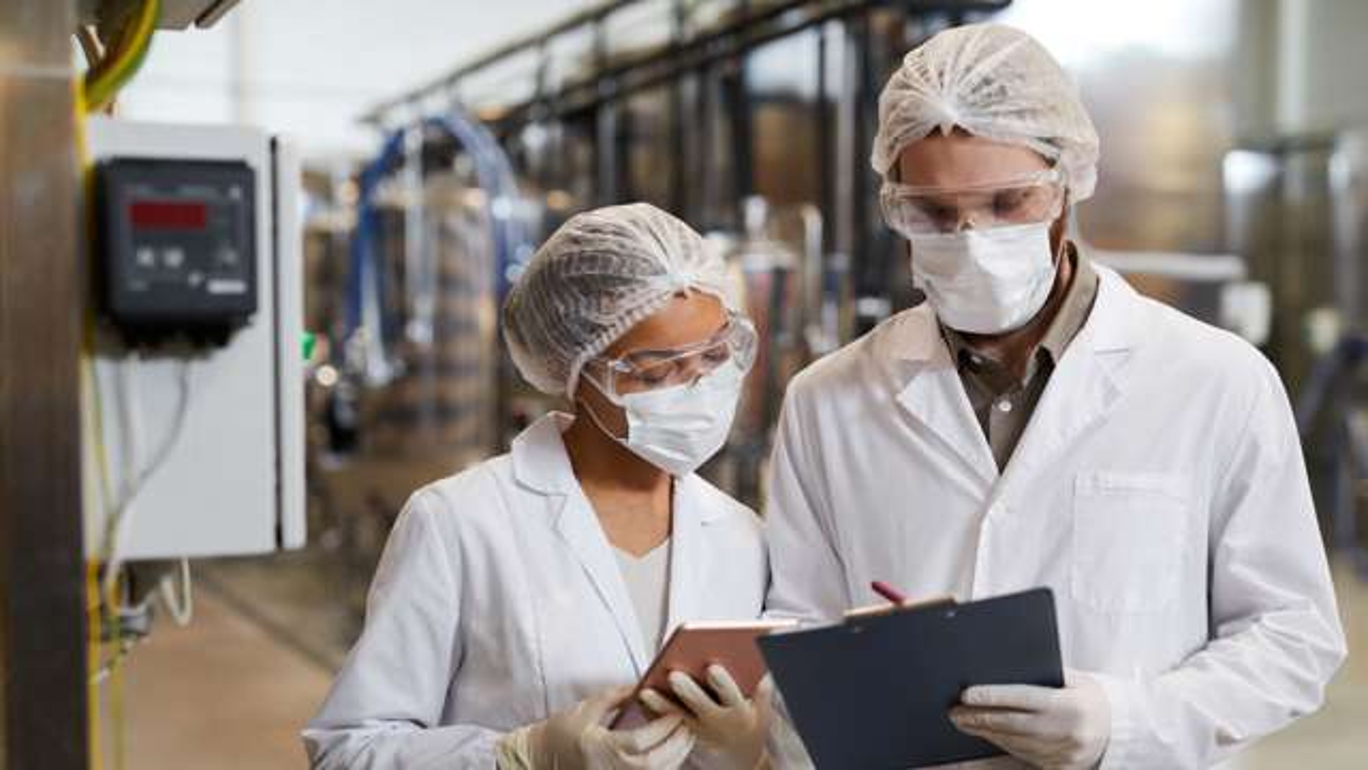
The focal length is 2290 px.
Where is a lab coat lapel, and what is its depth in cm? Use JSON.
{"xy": [578, 522], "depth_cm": 245.0}
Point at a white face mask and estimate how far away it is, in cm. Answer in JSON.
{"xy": [680, 420], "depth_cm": 244.2}
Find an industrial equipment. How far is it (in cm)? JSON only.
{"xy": [195, 345], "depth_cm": 200.9}
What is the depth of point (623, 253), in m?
2.458
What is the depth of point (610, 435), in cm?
248.9
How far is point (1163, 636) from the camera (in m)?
2.376
